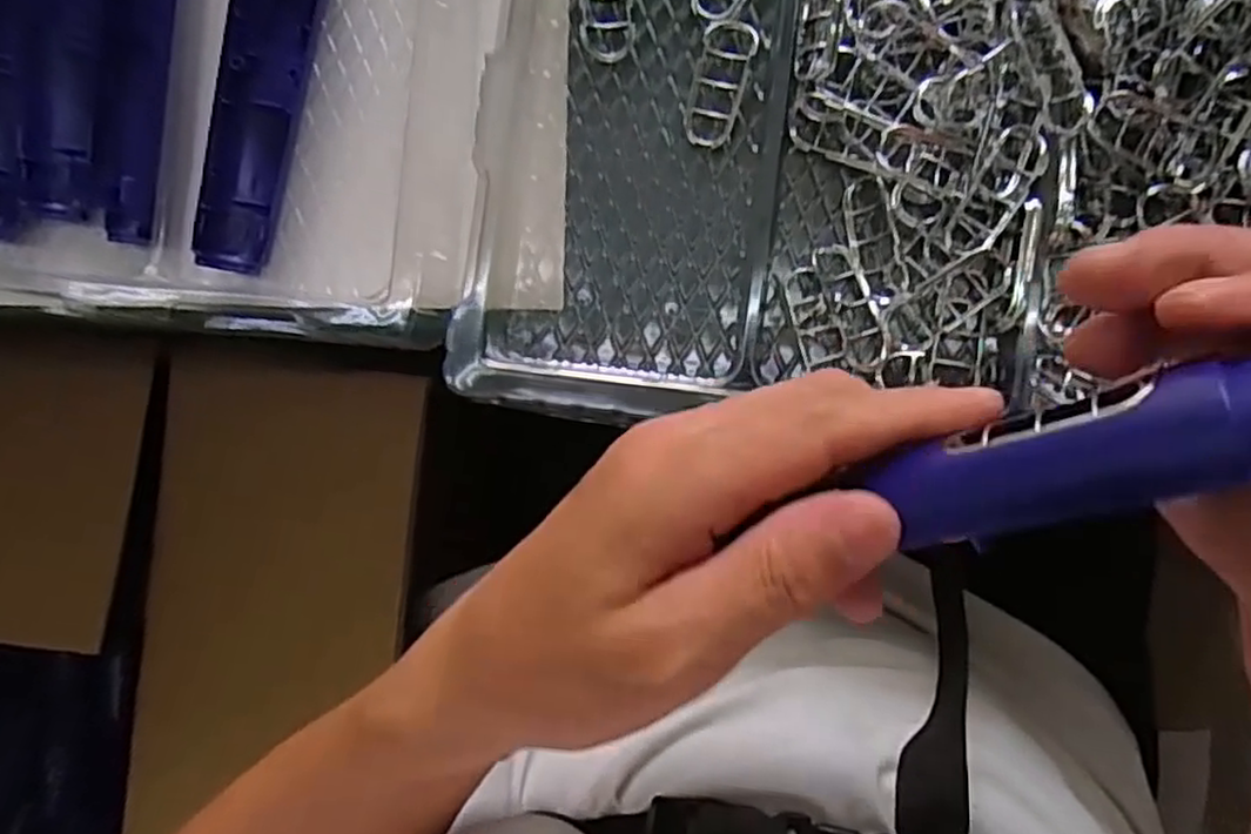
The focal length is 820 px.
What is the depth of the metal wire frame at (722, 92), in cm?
34.0
